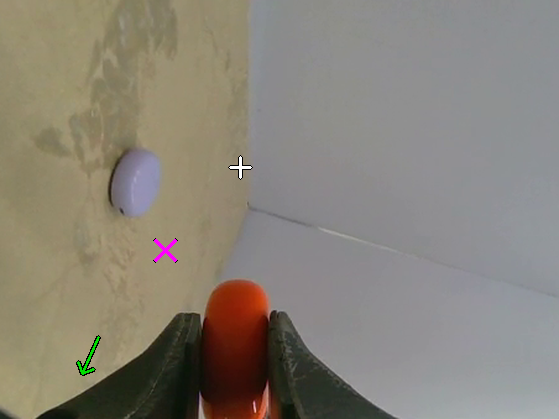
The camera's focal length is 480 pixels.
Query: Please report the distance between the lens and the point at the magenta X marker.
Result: 48.2 cm
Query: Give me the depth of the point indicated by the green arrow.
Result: 36.4 cm
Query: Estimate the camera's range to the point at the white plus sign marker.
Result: 73.8 cm
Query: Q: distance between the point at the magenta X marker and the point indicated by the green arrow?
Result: 15.3 cm
